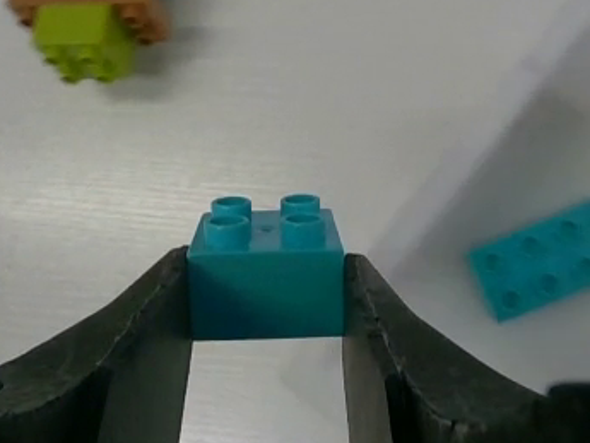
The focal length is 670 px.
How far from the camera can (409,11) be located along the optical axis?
300mm

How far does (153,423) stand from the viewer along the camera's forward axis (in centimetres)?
10.5

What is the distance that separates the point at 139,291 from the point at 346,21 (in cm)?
21.9

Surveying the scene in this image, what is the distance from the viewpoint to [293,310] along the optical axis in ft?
0.447

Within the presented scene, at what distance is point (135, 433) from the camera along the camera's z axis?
0.311 ft

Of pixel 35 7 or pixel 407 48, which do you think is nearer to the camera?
pixel 35 7

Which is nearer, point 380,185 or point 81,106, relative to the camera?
point 380,185

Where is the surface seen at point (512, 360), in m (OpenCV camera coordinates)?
(0.090, 0.057, 0.283)

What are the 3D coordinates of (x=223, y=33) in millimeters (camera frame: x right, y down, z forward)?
(-34, -89, 312)

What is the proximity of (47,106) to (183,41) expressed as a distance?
7.4 cm

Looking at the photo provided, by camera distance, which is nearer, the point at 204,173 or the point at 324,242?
the point at 324,242

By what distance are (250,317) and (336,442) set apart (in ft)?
0.568

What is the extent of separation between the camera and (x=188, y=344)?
13.7 cm

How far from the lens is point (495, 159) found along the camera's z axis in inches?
11.39

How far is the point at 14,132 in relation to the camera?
1.061 feet

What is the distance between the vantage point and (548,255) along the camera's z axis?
0.264 meters

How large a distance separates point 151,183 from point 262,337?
0.617ft

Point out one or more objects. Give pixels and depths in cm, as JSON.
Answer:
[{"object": "flat cyan plate", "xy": [558, 255], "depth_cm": 26.4}, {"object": "white tray", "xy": [536, 88], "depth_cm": 21.7}]
